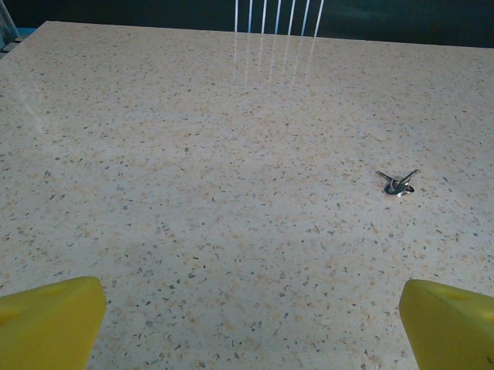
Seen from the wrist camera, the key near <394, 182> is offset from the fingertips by 112mm to the right.
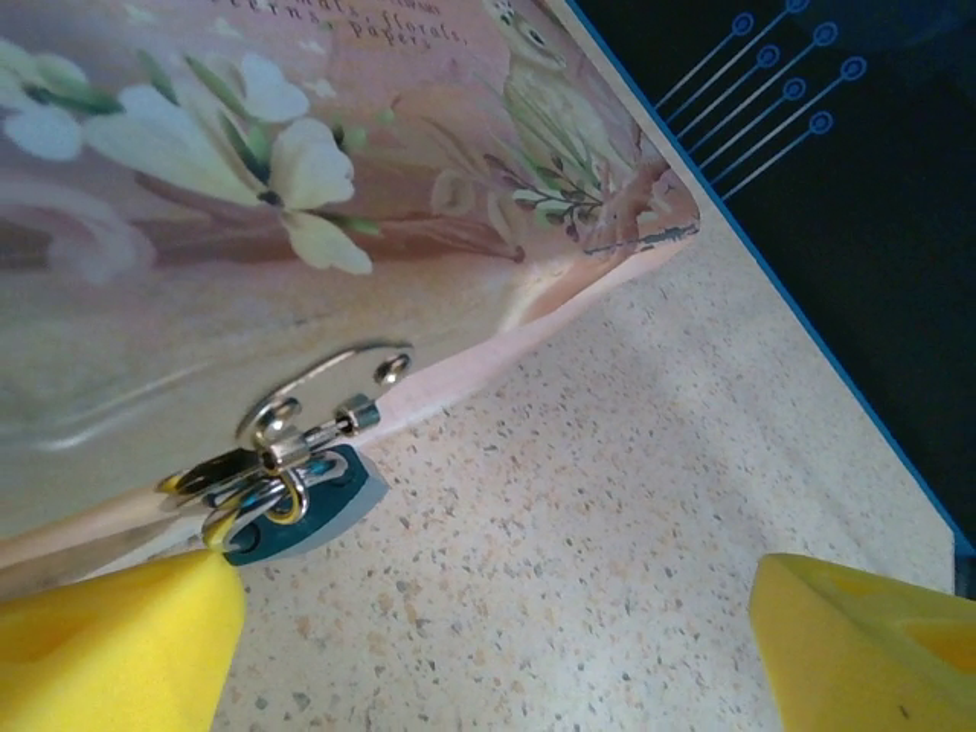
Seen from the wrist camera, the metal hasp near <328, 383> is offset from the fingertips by 20mm to the left.
